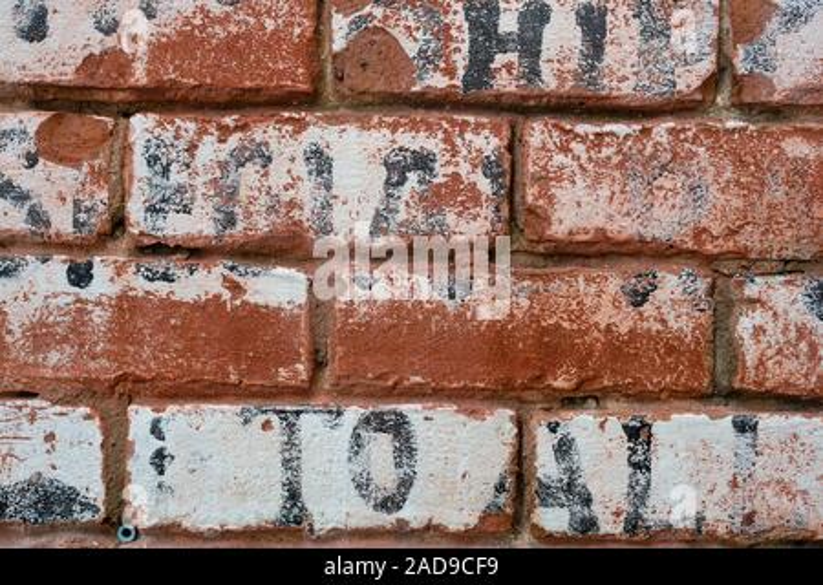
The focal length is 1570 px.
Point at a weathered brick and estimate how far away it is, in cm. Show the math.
Location: (320, 467)
Edges: (130, 467), (511, 470)
Size in pixels = √((511 - 130)² + (470 - 467)²) = 381 px
Real size ≈ 20.3 cm
Distance from the camera = focal length × real size / size in pixels = 1570 × 20.3 / 381 = 83.7 cm
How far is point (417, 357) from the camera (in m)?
0.83
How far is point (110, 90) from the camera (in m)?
0.83
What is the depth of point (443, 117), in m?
0.83
